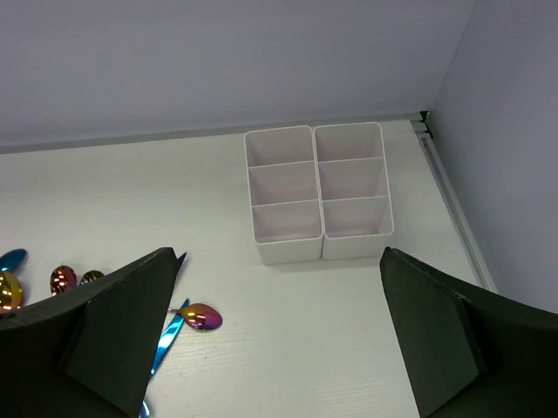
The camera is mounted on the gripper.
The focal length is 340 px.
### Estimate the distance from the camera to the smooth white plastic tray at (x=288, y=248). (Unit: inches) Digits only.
18.7

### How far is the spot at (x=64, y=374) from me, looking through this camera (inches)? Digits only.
2.9

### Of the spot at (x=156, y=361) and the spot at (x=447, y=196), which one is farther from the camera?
spot at (x=447, y=196)

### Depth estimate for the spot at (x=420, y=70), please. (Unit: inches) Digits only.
24.5

